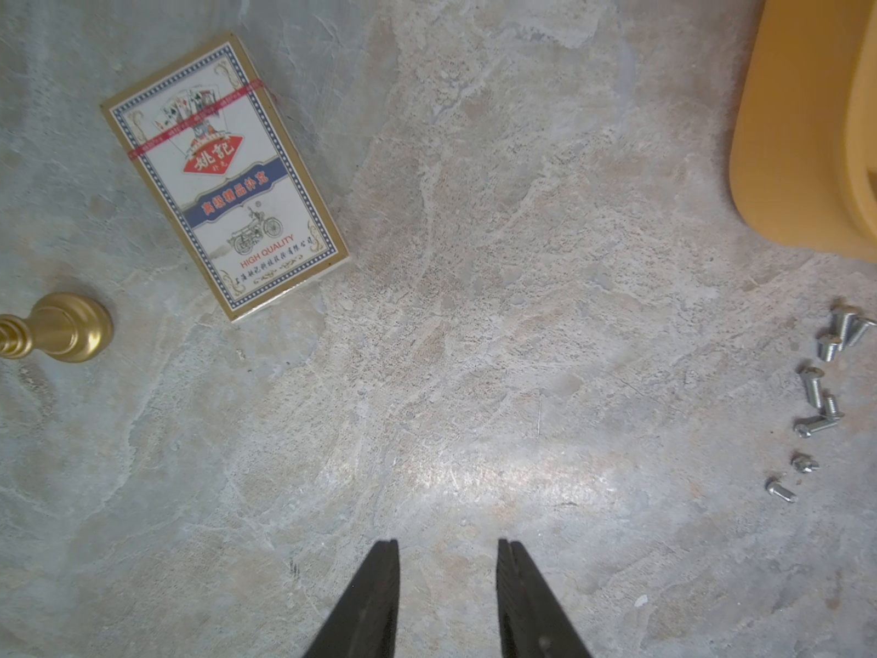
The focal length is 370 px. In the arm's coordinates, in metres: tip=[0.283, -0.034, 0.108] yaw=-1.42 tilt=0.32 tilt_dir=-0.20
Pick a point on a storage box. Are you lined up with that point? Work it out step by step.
Storage box: pixel (197, 124)
Where the gripper would land: (434, 411)
Gap right in the picture ≈ -0.089 m
Gap up in the picture ≈ 0.119 m
Picture right, in the arm's axes = (cos(yaw), sin(yaw)) = (cos(-1.42), sin(-1.42)) = (0.150, -0.989)
Picture up, in the arm's axes = (-sin(yaw), cos(yaw)) = (0.989, 0.150)
Move = gap right · picture right + gap up · picture up = -0.089 · (0.150, -0.989) + 0.119 · (0.989, 0.150) = (0.104, 0.106) m
New position = tip + move = (0.283, -0.034) + (0.104, 0.106) = (0.387, 0.072) m
Distance to move = √(0.104² + 0.106²) = 0.148 m
Lined up (within 0.02 m)? 0.148 ≥ 0.02, so no
